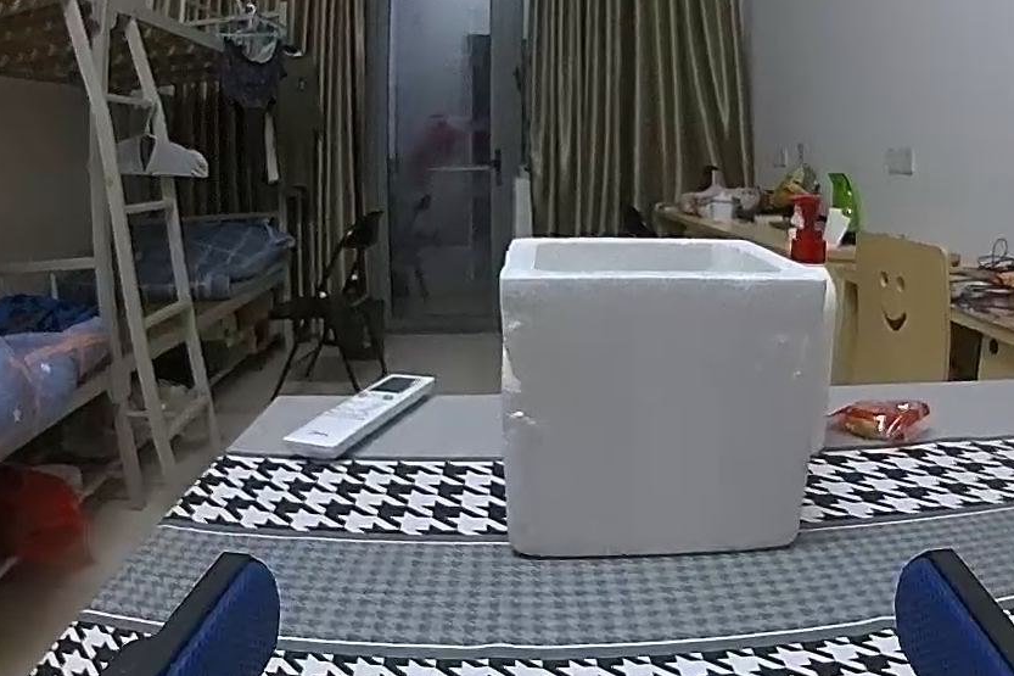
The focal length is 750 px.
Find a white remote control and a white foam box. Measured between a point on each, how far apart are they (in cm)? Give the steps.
White remote control: at (367, 412), depth ≈ 59.6 cm
White foam box: at (664, 384), depth ≈ 38.9 cm
Difference in the image plane ≈ 22.3 cm
Depth difference = 59.6 − 38.9 = 20.7 cm
Total distance = √(difference in the image plane² + depth difference²) = √(22.3² + 20.7²) = 30.4 cm
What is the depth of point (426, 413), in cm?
65.1
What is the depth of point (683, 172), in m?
4.005
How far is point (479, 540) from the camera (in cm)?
43.4
